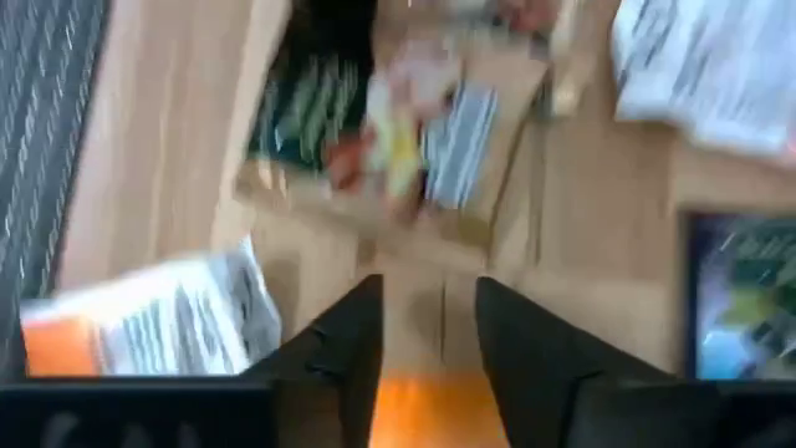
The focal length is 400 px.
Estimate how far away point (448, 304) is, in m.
0.115
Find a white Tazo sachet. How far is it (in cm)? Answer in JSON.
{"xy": [180, 319], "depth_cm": 11.4}
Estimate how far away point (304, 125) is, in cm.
11.9
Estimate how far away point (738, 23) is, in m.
0.112
